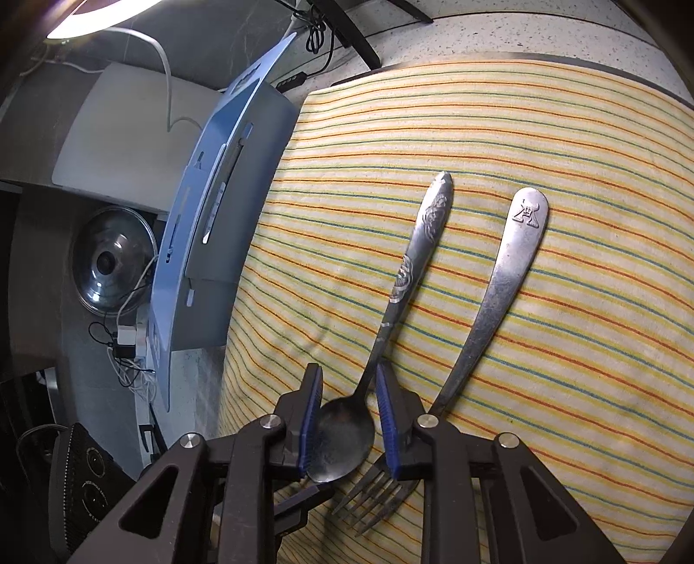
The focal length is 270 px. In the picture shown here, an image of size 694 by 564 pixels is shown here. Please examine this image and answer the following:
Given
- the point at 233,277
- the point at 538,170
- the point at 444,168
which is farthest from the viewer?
the point at 233,277

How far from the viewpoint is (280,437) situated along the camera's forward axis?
0.076 meters

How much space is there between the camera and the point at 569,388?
0.224 feet

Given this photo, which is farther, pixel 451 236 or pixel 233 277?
pixel 233 277

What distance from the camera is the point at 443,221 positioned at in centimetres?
10.9

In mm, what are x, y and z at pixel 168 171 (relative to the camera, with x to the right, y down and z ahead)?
(-351, -254, 389)

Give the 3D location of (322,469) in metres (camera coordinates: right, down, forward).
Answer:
(-0.013, 0.085, 0.116)

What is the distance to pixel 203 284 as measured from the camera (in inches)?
7.73

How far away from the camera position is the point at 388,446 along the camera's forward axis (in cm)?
7.6

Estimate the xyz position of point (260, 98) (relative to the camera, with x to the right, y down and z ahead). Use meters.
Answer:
(-0.072, -0.166, 0.164)

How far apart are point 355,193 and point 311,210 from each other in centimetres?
3.5

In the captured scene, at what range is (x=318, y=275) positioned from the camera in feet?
0.497

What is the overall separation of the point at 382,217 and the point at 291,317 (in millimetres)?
81

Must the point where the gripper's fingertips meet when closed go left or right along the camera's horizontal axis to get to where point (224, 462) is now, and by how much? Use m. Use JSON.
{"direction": "left", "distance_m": 0.039}

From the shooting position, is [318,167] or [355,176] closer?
[355,176]

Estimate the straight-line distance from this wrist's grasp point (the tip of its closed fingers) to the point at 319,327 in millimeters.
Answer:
33

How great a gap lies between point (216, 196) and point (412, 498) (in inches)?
9.06

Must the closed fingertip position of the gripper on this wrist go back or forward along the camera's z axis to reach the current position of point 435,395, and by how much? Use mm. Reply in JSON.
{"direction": "back", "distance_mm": 27}

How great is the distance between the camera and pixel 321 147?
0.165 m

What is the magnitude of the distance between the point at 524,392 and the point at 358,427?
78 mm

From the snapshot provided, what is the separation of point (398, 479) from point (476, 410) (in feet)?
0.143

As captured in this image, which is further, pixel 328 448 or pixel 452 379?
pixel 328 448

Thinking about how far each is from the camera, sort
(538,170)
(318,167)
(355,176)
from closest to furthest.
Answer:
1. (538,170)
2. (355,176)
3. (318,167)

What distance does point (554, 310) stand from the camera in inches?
3.02

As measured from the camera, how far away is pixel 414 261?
0.113 meters

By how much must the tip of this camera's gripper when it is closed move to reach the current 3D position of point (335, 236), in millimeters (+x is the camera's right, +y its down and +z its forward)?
(-8, -73, 18)

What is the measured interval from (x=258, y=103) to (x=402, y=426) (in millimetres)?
236
